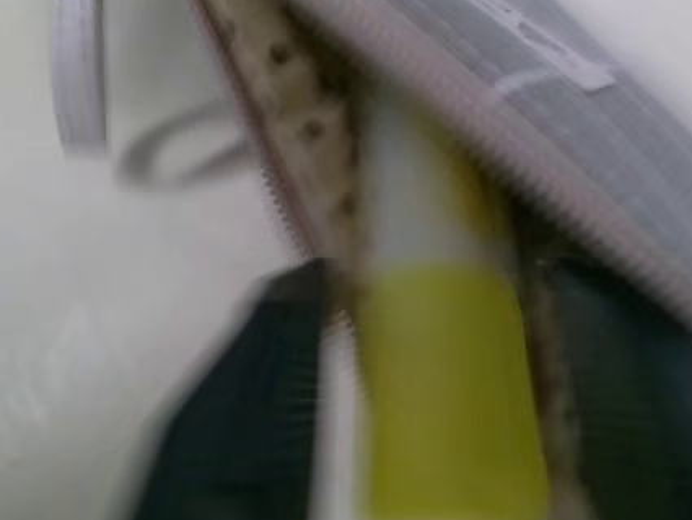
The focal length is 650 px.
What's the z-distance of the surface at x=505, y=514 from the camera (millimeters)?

around 83 millimeters

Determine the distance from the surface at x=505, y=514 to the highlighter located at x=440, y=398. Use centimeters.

around 1.6 centimeters

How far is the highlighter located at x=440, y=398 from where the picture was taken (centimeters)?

around 8.7 centimeters

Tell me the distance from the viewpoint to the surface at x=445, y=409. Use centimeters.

around 8.6 centimeters

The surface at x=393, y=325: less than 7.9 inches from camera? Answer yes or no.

yes

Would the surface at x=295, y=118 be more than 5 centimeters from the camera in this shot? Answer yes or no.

yes

